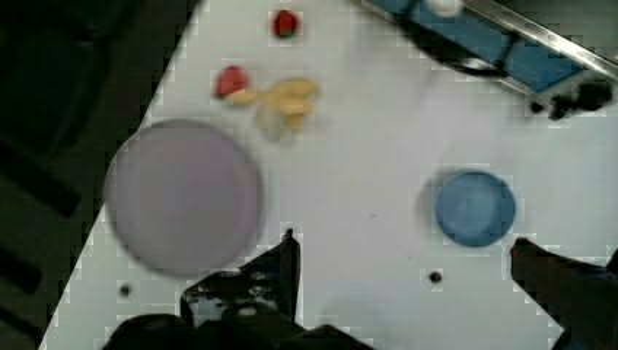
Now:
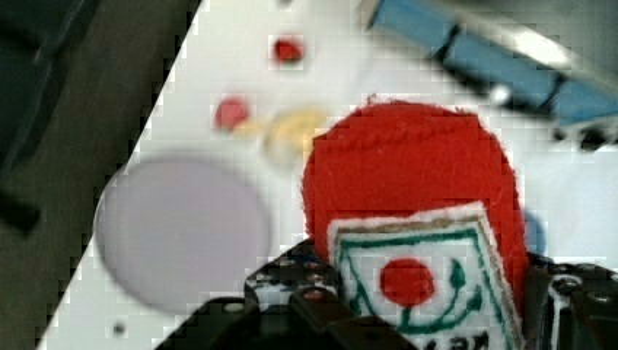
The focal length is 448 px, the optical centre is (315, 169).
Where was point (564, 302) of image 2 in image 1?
on the gripper
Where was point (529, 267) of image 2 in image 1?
on the gripper
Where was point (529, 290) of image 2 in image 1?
on the gripper
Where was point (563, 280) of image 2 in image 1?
on the gripper
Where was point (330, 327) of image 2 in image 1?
on the gripper
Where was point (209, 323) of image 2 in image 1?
on the gripper
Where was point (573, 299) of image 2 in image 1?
on the gripper
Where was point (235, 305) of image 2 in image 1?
on the gripper
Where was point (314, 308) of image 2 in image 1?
on the gripper
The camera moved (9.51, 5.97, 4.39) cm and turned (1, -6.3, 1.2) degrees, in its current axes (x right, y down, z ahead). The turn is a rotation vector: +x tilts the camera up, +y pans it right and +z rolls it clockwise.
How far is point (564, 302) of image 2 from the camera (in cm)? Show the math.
In image 1: it moves with the camera, so can't triangulate
Depth ≈ 11.2 cm
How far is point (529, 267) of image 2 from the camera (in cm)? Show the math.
In image 1: it moves with the camera, so can't triangulate
Depth ≈ 13.2 cm
